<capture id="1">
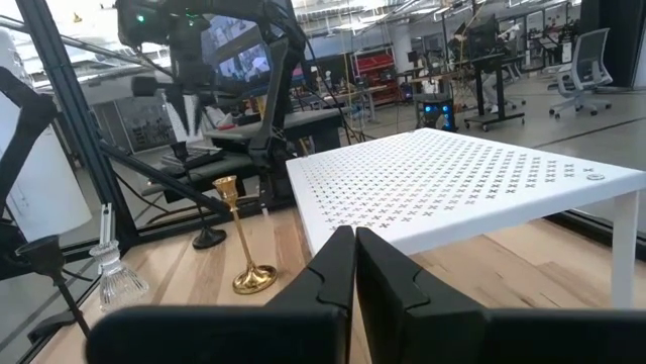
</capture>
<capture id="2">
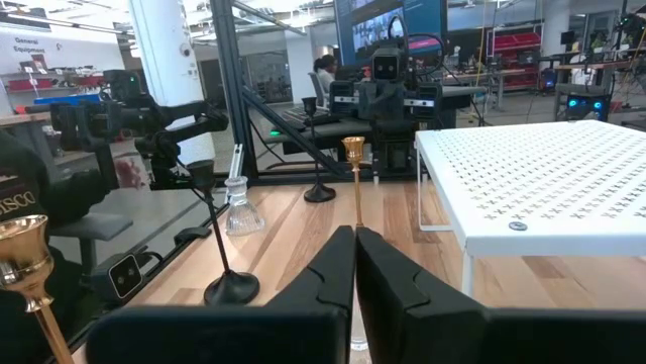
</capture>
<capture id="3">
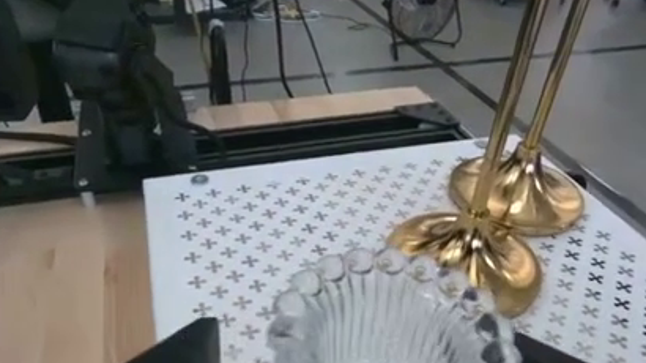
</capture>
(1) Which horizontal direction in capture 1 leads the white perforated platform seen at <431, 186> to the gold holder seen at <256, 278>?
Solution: Left.
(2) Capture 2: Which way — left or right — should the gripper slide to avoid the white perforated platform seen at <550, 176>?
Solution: Left.
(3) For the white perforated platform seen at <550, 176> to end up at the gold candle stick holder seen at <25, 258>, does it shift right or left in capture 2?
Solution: Left.
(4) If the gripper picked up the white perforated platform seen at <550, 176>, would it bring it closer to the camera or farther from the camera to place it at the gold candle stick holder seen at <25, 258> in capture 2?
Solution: Closer.
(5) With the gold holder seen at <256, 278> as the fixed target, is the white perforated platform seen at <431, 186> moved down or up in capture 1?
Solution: Down.
